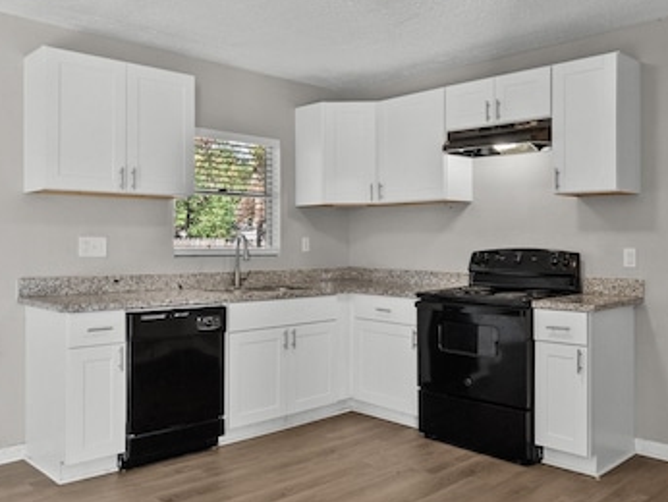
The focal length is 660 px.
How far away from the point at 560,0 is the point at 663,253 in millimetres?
1550

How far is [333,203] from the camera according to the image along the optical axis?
16.7 ft

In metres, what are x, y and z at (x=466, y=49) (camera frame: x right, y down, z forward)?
(0.89, -1.36, 4.43)

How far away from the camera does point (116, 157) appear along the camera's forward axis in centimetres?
387

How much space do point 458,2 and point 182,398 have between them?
269 cm

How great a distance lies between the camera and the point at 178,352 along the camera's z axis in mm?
3761

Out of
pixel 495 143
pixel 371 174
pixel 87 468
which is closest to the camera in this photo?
pixel 87 468

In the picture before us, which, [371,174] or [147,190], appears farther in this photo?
[371,174]

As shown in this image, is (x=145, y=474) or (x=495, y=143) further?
(x=495, y=143)

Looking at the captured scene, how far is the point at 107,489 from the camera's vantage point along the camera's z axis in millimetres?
3318

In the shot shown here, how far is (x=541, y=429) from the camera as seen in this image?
3.67 meters

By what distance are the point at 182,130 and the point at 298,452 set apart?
6.93ft

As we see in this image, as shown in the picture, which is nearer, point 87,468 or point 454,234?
point 87,468

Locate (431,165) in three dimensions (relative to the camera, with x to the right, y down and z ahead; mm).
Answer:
(685, -607, 4651)

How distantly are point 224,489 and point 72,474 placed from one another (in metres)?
0.82

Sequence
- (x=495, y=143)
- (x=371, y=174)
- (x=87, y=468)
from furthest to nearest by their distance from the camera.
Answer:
1. (x=371, y=174)
2. (x=495, y=143)
3. (x=87, y=468)

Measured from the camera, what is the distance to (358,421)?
459 centimetres

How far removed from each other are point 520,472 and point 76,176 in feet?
9.71

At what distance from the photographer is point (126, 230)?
4.27 meters

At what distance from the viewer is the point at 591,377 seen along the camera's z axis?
3.52 meters

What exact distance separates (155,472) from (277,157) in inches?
101

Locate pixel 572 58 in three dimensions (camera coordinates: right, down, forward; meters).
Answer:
(1.52, -1.23, 4.23)

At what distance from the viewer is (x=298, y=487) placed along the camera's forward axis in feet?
11.0
